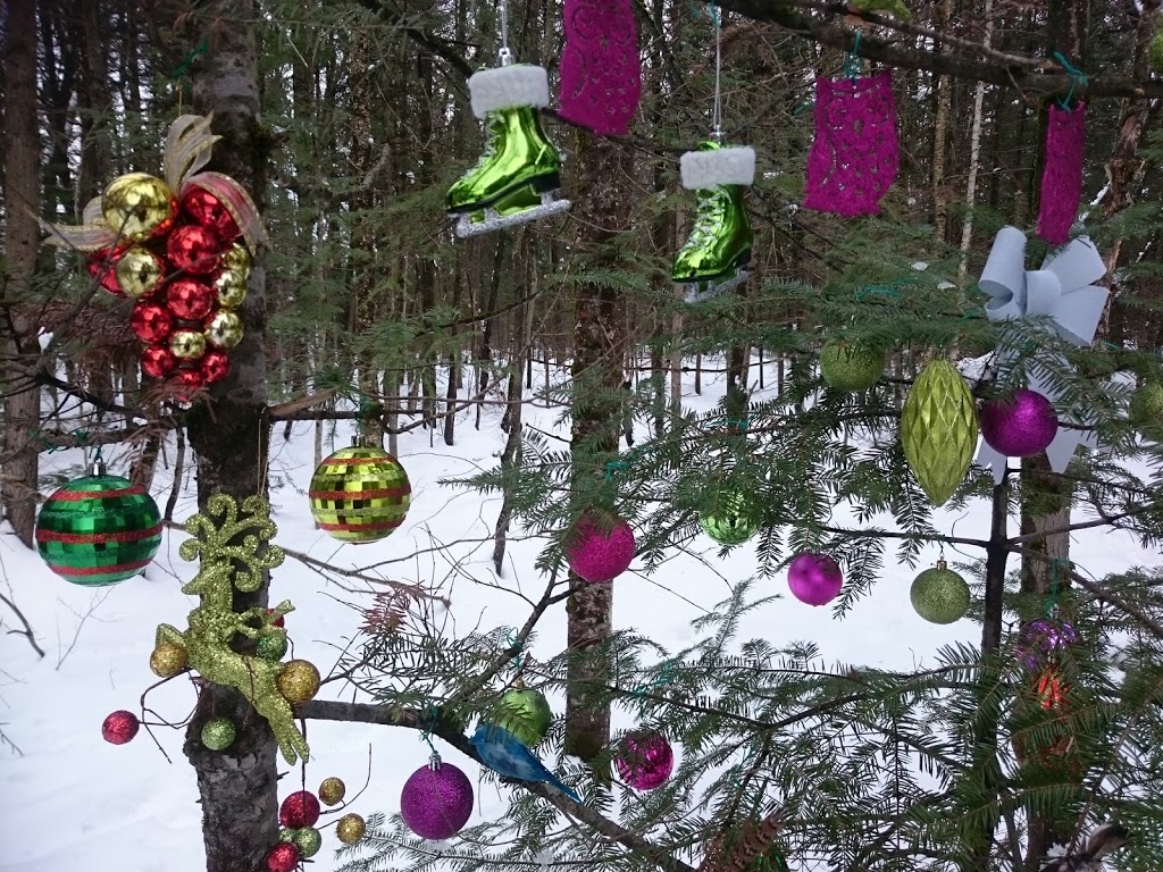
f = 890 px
Q1. Is the width of the green honeycomb ornament located at (x=938, y=430) above 200 mm? Yes or no?
A1. No.

Q2. Between the grape cluster ornament located at (x=175, y=257) and the green honeycomb ornament located at (x=938, y=430), how far is it (millimetres)? A rough figure will do. Just the number.
A2. 814

Q3. Of the green honeycomb ornament located at (x=938, y=430) and the grape cluster ornament located at (x=175, y=257), which lies nearer to the camera?
A3. green honeycomb ornament

Q4. Whats the length of the green honeycomb ornament located at (x=938, y=430)
Measure in millimetres. A rough figure will do. Just the number.
A4. 130

